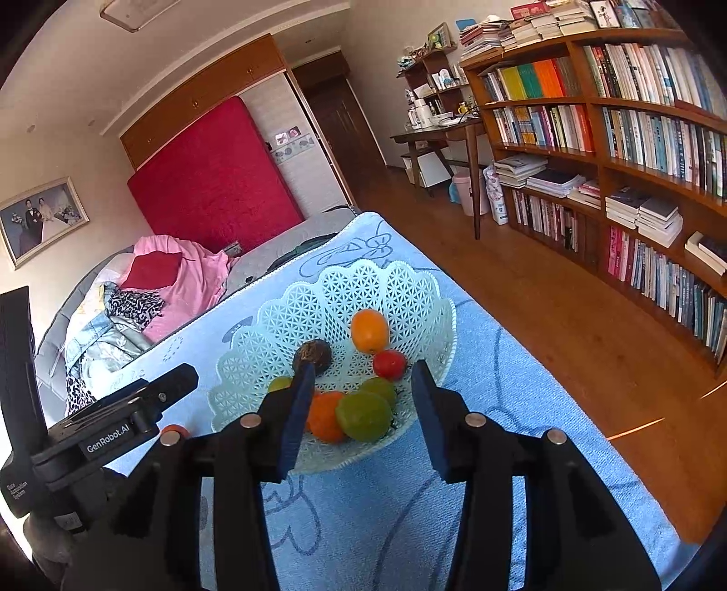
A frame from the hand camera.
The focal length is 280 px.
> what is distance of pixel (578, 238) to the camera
107.8cm.
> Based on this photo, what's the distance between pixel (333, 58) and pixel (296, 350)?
526.1cm.
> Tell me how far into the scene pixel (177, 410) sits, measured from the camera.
30.7cm.
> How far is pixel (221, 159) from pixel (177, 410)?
303.3cm.
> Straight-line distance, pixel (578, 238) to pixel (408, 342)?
140.1cm.
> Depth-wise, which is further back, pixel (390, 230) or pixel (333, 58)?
Pixel (333, 58).
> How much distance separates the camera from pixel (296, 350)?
26.4cm.
